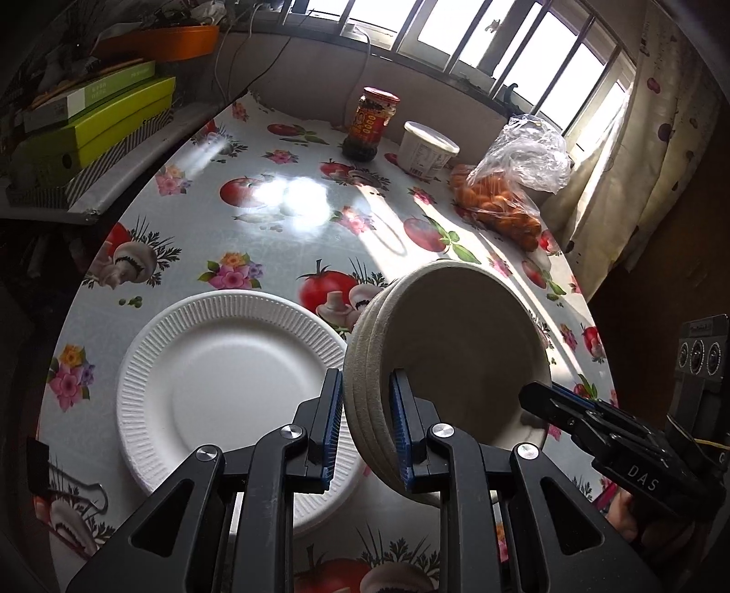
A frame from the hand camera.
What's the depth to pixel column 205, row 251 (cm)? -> 23.9 cm or so.
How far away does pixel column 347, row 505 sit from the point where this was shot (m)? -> Roughly 0.159 m from the viewpoint.
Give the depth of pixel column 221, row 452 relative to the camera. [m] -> That's 0.067 m.
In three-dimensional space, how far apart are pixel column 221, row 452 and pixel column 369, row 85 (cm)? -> They're about 72.3 cm apart.
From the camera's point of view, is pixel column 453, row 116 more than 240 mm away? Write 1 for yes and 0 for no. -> 1
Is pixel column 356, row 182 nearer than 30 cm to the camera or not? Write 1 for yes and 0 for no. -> 0
